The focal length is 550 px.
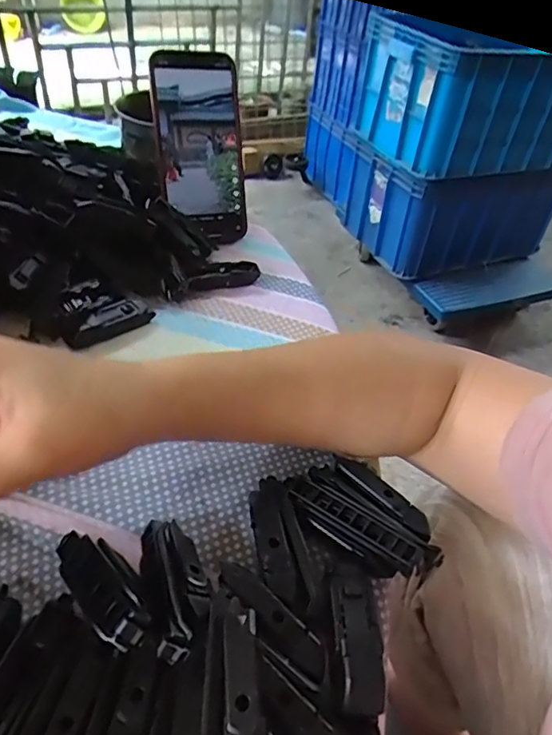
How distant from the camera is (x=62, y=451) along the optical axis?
20.6cm

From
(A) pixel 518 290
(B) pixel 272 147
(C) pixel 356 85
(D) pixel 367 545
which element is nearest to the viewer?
(D) pixel 367 545

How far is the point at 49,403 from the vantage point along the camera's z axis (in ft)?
0.676

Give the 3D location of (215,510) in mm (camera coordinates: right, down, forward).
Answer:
(-34, 79, 303)

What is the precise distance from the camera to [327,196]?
2.540 metres

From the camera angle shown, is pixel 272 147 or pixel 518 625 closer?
pixel 518 625

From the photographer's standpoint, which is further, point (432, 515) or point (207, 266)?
point (207, 266)

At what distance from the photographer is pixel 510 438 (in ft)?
0.970

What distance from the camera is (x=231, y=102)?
49.3 cm

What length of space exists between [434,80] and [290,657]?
1577 millimetres

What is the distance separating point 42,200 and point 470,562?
0.407 metres

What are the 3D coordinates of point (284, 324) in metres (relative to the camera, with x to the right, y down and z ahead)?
(0.007, -0.034, 0.433)

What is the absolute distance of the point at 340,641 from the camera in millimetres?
239

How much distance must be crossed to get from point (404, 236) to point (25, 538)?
160.1 centimetres

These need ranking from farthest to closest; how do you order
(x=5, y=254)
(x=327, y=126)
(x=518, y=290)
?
(x=327, y=126) → (x=518, y=290) → (x=5, y=254)

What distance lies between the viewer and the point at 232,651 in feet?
0.698

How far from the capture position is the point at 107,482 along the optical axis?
0.310 meters

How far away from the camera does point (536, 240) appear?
2079 mm

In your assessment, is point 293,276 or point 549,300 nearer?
point 293,276

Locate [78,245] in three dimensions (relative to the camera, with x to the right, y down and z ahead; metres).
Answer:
(-0.154, -0.095, 0.428)

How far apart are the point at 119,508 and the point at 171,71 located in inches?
14.90

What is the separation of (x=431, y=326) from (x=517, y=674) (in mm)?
1508

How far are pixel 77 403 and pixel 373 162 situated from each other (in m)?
1.754
